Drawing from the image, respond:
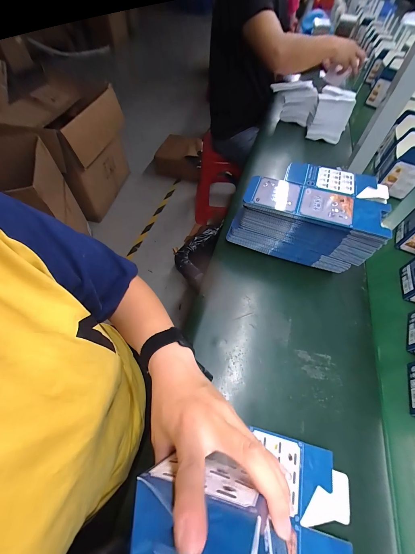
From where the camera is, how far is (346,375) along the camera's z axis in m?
0.360

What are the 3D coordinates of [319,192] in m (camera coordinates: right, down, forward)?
(0.199, -0.151, 0.401)

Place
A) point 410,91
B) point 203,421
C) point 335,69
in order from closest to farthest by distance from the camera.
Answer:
point 203,421, point 410,91, point 335,69

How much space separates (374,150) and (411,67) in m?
0.158

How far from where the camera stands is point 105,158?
1.352 m

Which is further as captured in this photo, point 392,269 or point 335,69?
point 335,69

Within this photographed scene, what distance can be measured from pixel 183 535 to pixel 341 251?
1.412 feet

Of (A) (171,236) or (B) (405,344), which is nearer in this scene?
(B) (405,344)

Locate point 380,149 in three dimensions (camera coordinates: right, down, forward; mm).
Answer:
(506, -372, 658)

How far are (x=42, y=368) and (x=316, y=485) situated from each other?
13.42 inches

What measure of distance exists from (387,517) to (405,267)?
0.399 m

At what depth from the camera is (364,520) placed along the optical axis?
0.268 metres

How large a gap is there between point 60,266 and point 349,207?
1.404 ft

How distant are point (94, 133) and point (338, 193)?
1.227 m

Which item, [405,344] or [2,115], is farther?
[2,115]

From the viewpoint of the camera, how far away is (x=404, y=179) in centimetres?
54.5

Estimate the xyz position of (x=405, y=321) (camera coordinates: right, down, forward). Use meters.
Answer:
(0.366, 0.081, 0.416)

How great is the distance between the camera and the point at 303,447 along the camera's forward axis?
0.299 metres

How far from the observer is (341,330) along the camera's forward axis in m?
0.400

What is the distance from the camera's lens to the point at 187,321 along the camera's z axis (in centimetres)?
40.8

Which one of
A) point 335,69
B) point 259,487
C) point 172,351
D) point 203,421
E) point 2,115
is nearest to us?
point 259,487

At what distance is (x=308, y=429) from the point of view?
315 millimetres

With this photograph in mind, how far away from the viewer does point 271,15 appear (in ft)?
2.006
